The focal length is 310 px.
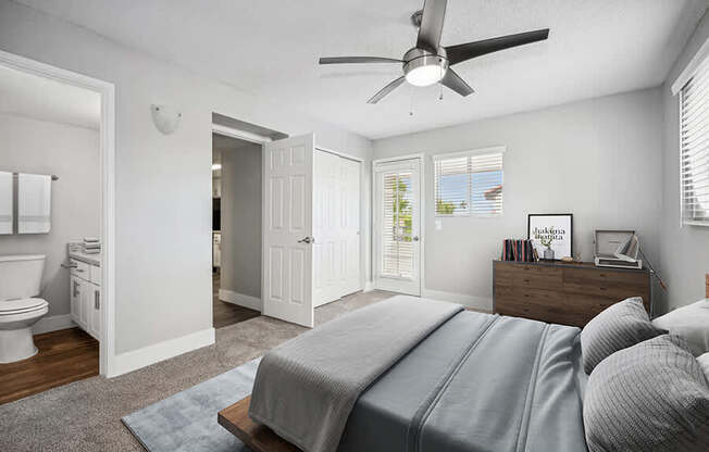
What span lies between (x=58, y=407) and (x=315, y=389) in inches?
75.3

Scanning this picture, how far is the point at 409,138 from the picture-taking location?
194 inches

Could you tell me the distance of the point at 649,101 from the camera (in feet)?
10.7

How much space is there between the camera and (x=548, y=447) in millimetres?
931

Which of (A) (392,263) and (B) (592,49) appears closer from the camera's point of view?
(B) (592,49)

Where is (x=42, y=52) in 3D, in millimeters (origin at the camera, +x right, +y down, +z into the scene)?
(-2114, -1177, 2104)

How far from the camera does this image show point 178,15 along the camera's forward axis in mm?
2152

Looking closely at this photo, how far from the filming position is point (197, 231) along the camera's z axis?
2980mm

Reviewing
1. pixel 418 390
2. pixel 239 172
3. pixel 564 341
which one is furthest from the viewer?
pixel 239 172

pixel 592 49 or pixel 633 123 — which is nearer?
pixel 592 49

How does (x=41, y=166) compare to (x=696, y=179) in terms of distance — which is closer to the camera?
(x=696, y=179)

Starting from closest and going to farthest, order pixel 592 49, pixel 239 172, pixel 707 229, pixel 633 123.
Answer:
pixel 707 229 → pixel 592 49 → pixel 633 123 → pixel 239 172

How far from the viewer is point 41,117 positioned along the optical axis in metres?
3.43

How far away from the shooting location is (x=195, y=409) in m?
1.98

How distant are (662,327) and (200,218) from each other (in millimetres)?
3328

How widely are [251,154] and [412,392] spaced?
396cm

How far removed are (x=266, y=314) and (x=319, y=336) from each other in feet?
7.78

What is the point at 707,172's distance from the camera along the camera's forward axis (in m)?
2.09

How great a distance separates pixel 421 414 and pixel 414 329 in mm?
687

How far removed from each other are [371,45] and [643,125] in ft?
10.1

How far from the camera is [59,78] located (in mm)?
2174

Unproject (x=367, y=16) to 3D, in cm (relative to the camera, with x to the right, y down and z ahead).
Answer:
(9, -145, 215)

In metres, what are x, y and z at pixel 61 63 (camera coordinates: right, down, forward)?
(-2.06, -1.14, 2.18)
